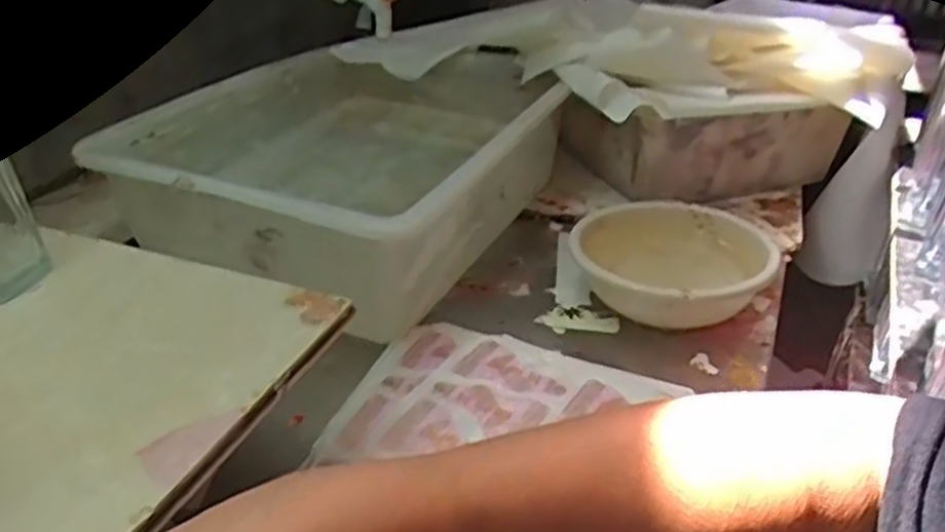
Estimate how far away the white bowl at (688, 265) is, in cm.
76.0
